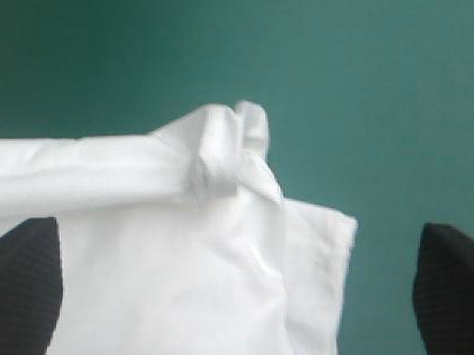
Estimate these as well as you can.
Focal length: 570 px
Q1. What's the approach distance from the fingertips to the white cloth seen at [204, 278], in cm? Leave out the unit.
A1. 11.9

Q2. The white cloth sideways from the fingers: how far, in cm? Leave out the unit. Count right as positive.
A2. -1.5

Q3. Gripper-frame vertical error to the white cloth, in cm? Leave out the unit. Count up as positive.
A3. -9.5

